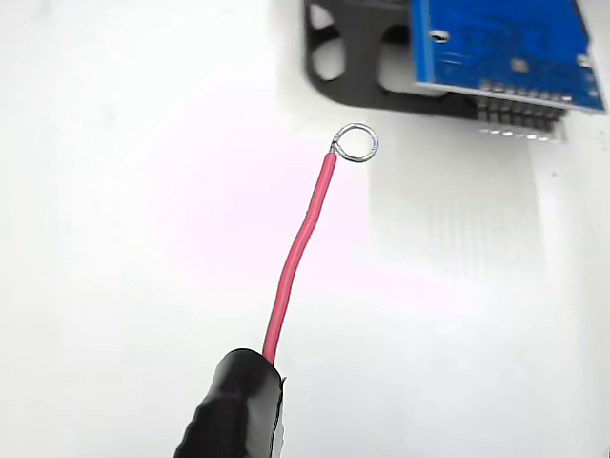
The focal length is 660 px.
Estimate the camera's range to the blue circuit board at pixel (505, 43). Report lengths in inches.
Answer:
~11.1 inches
whether the spot at pixel (474, 393) is farther from the viewer than the spot at pixel (181, 214)
Write 1 for yes and 0 for no.
Answer:
0
Report the depth value at the spot at pixel (292, 149). Report lengths in inches.
Answer:
~13.7 inches
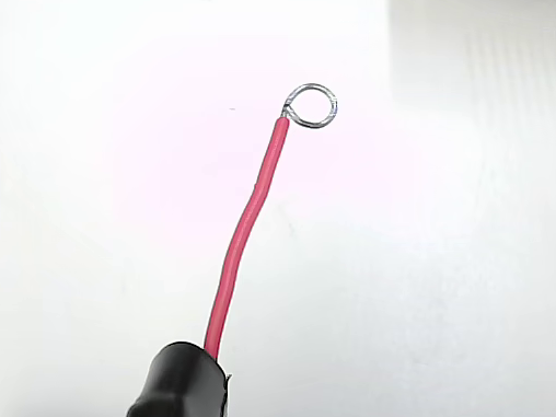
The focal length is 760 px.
Estimate the camera's range to the spot at pixel (69, 134). Report lengths in inches.
Answer:
~11.0 inches
Report the depth value at the spot at pixel (53, 255). Report lengths in inches.
Answer:
~10.1 inches
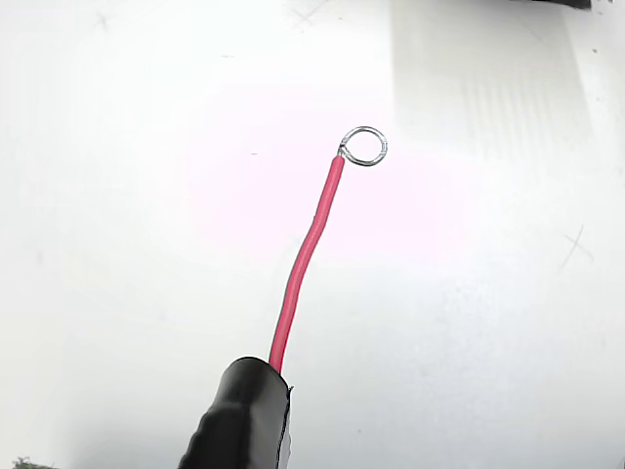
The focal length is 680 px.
Estimate the camera's range to the spot at pixel (526, 191). Report lengths in inches.
Answer:
~10.6 inches
Report the depth value at the spot at pixel (479, 18). Report lengths in inches.
Answer:
~12.2 inches
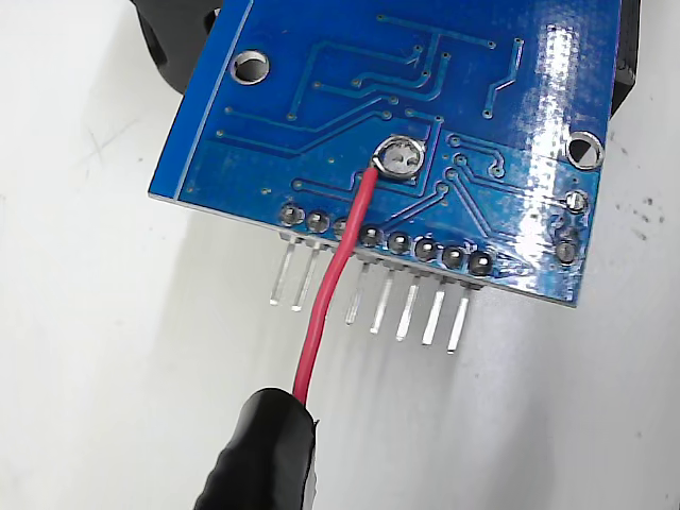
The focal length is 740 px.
Estimate the camera's range to the spot at pixel (483, 376). Report lengths in inches.
Answer:
~8.3 inches
Report the depth value at the spot at pixel (121, 40). Report lengths in inches.
Answer:
~9.6 inches
